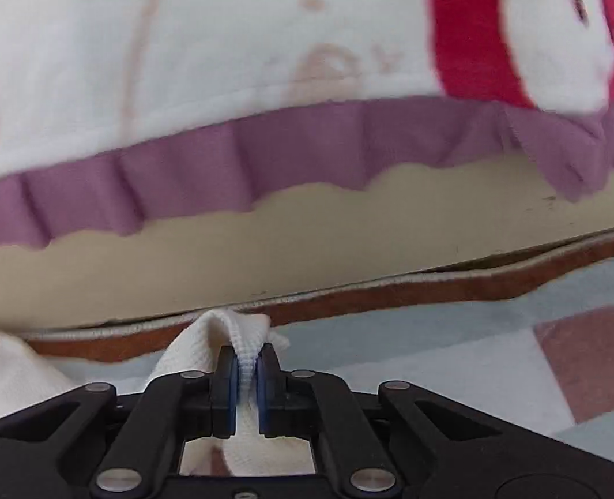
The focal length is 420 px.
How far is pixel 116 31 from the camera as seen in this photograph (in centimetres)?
14.4

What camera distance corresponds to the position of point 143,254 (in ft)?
0.696

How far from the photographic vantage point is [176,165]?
18.2cm

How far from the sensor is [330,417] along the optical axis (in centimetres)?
7.8

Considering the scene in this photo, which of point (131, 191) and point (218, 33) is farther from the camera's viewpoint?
point (131, 191)

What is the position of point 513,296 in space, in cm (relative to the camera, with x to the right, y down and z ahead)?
(12.8, 2.7, 24.1)

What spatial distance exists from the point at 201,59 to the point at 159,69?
18mm

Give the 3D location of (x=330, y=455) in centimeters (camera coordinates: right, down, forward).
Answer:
(0.5, 3.3, 6.4)

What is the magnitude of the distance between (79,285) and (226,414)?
0.169 m

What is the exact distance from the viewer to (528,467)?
58 mm

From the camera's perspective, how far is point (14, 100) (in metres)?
0.152

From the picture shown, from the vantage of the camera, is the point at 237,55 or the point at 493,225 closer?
the point at 237,55

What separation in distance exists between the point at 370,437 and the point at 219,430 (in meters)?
0.039

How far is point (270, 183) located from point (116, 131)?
2.89 inches

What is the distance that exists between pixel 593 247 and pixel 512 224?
0.083m

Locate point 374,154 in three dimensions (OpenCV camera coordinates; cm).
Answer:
(3.1, -4.3, 19.1)

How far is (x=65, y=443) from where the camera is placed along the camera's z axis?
5.8 centimetres

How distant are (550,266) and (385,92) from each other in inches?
6.68

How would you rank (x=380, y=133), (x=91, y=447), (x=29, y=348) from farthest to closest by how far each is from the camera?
(x=29, y=348) → (x=380, y=133) → (x=91, y=447)

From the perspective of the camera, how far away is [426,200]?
22.1 centimetres

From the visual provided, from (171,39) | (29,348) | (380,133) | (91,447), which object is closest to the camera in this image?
(91,447)

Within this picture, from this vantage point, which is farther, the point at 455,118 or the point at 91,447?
the point at 455,118

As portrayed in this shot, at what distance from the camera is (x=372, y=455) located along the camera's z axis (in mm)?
64
